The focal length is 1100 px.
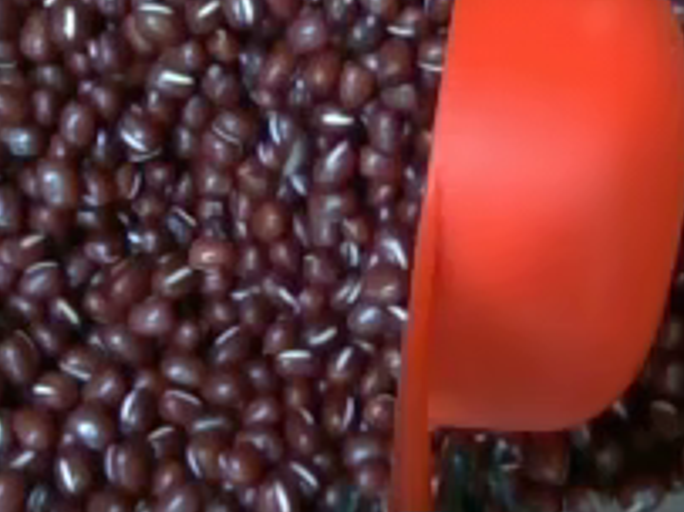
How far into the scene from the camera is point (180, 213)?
0.560 feet

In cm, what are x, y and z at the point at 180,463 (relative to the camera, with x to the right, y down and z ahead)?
(-2.3, 3.0, 16.7)

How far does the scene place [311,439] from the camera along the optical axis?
0.164m

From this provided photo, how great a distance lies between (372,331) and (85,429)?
0.044 metres

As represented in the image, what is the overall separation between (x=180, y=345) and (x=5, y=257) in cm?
3.0

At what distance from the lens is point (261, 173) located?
0.168 m

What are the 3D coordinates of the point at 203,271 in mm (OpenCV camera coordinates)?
(-20, 2, 169)

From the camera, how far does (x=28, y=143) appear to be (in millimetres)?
169

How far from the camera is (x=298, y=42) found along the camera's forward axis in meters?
0.164

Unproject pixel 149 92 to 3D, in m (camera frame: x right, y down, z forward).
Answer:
(-0.029, -0.025, 0.169)

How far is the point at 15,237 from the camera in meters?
0.171

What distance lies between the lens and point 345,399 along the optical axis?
165mm

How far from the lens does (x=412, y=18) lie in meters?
0.160

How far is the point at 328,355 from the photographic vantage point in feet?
0.547
